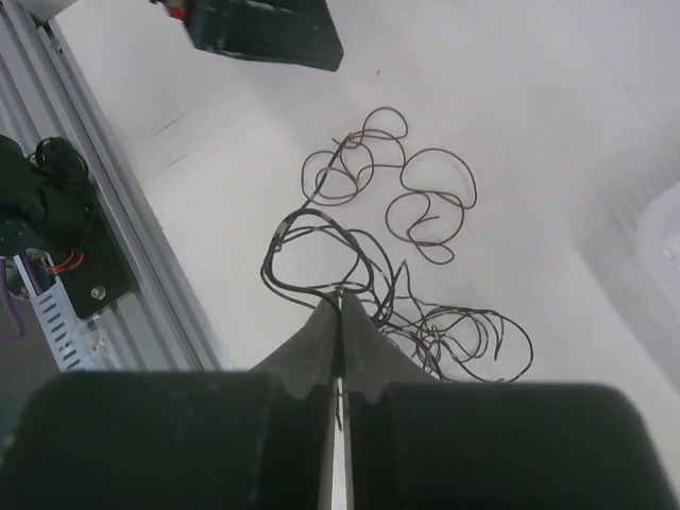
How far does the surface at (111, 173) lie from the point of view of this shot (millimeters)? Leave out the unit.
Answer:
445
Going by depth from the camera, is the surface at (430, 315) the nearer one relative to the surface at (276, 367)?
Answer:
nope
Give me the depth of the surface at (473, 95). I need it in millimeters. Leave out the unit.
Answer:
391
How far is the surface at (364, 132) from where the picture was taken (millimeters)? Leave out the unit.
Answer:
404
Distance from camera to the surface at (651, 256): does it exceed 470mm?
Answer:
nope
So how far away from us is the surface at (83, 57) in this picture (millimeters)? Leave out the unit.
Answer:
473
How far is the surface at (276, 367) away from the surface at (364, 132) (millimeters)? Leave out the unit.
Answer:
355
